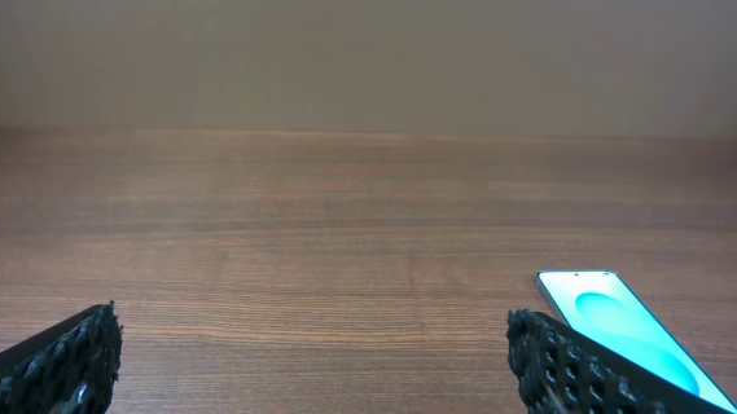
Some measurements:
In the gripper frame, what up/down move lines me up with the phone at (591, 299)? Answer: down by 15.7 cm
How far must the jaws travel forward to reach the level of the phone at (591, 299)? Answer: 18.6 cm
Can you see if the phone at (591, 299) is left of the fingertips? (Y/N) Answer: N
